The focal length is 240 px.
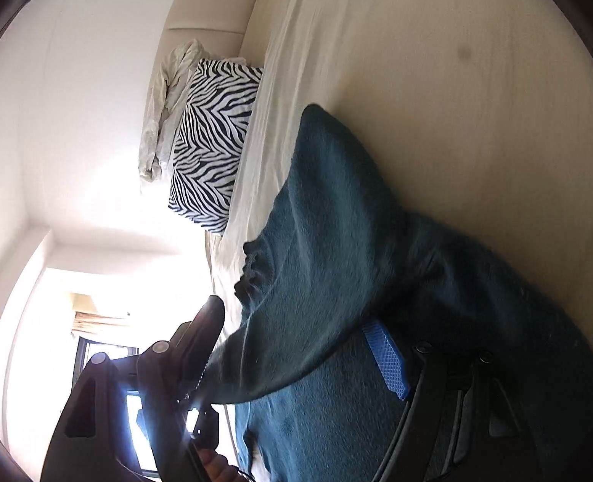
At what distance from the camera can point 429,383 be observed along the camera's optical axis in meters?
0.06

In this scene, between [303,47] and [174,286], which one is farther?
[174,286]

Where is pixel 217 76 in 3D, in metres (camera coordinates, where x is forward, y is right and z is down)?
(0.546, -0.232, -0.487)

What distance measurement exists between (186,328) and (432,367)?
0.10 m

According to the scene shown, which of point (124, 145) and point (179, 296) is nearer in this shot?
point (124, 145)

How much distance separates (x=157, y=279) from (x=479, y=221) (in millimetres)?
2477

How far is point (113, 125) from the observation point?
1331 mm

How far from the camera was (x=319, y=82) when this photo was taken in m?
0.19

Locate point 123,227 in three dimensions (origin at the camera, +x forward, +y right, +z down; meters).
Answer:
(1.942, -1.765, -0.135)

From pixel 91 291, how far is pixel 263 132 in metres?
2.77

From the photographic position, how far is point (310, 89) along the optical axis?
8.20 inches

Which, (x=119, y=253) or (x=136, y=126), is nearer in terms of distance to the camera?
(x=136, y=126)

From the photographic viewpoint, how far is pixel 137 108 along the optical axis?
132.6cm

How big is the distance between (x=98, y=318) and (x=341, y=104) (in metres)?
3.35

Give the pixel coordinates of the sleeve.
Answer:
(336, 240)

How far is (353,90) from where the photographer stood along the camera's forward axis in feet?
0.46

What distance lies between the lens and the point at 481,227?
2.79 inches

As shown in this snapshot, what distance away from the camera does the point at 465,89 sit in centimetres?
6.3
